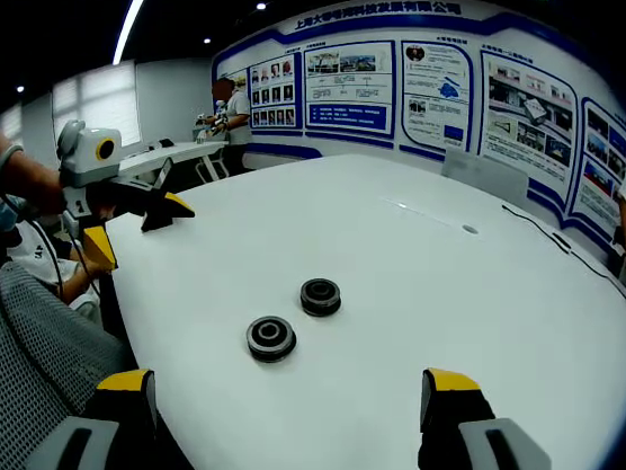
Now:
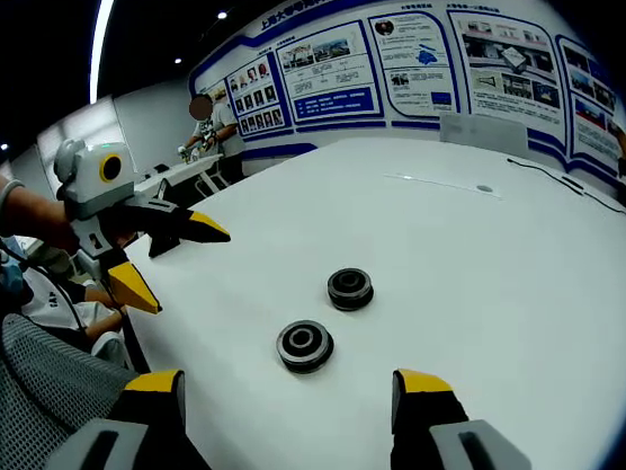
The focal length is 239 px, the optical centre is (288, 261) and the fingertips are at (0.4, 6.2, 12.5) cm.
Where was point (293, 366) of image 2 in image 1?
[257, 354]
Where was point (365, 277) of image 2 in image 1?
[335, 289]
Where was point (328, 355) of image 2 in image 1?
[290, 350]
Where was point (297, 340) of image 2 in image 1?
[265, 333]
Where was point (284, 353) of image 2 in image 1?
[252, 341]
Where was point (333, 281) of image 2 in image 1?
[306, 287]
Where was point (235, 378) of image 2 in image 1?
[205, 356]
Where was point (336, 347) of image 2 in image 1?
[298, 344]
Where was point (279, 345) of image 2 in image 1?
[249, 334]
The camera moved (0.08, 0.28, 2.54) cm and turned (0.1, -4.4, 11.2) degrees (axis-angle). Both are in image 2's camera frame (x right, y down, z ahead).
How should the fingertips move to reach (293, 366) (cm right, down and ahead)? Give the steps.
Same point in image 1: (257, 354)
Lens distortion: small
Without the rotation = (257, 354) rotated by (-0.1, 4.4, -11.2) degrees = (294, 357)
Shift in y = 357 - 366 = -9 px, too small to triangulate
Depth by eye ≈ 16.9 cm
Right of the camera ≈ 0.4 cm
Down from the camera ≈ 8.0 cm
From the fingertips = (right, down, depth) - fingertips = (0.4, 8.0, 16.9) - (0.4, 6.2, 12.5) = (0.0, 1.8, 4.4) cm
If I closed now, would that point be between the fingertips? no
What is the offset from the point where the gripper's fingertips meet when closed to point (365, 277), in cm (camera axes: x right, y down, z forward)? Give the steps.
Same point in image 1: (335, 289)
Lens distortion: small
Without the rotation = (335, 289) rotated by (-0.1, 4.4, -11.2) degrees = (359, 278)
Shift in x = 359 - 365 = -6 px, too small to triangulate
Depth by eye ≈ 21.8 cm
Right of the camera ≈ 7.3 cm
Down from the camera ≈ 1.6 cm
From the fingertips = (right, down, depth) - fingertips = (7.3, 1.6, 21.8) - (0.4, 6.2, 12.5) = (6.9, -4.6, 9.3) cm
If I closed now, would that point be between the fingertips? no
